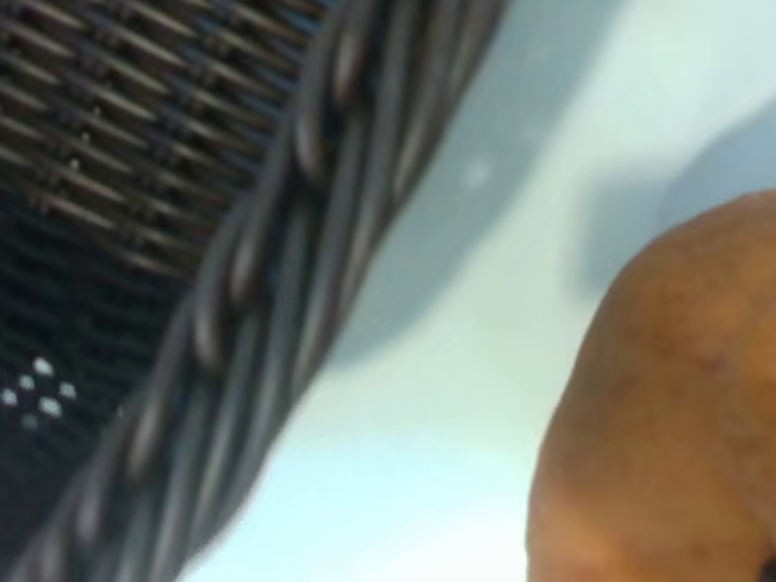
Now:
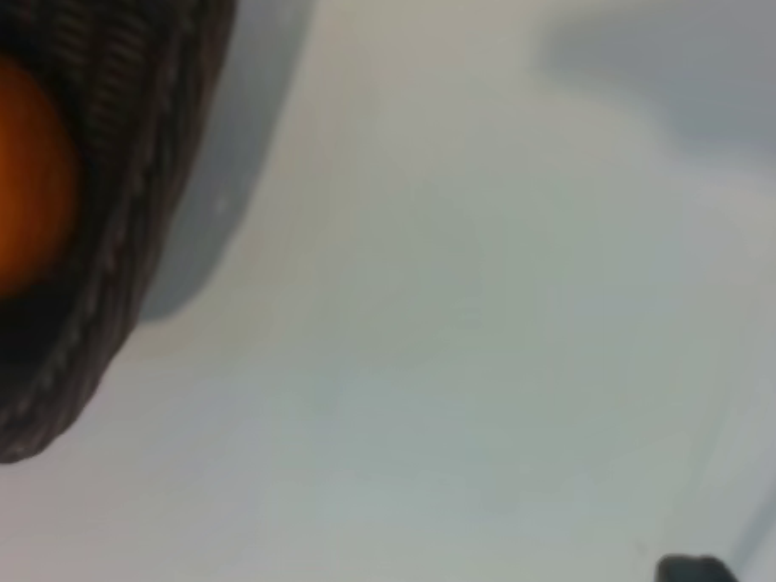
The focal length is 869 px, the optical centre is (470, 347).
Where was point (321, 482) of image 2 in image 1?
out of view
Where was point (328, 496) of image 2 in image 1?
out of view
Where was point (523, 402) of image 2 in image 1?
out of view
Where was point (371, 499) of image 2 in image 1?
out of view
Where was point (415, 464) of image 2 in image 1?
out of view
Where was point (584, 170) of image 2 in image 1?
out of view
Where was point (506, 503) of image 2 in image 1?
out of view
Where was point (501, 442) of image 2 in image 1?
out of view
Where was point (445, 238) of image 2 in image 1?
out of view
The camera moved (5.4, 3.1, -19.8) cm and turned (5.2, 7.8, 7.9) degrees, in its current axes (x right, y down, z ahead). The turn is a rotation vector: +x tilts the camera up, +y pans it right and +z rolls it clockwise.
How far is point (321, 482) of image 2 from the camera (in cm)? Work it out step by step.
In image 1: out of view, so can't triangulate
Estimated depth ≈ 29.6 cm
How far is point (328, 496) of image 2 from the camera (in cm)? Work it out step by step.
In image 1: out of view, so can't triangulate
Estimated depth ≈ 29.6 cm
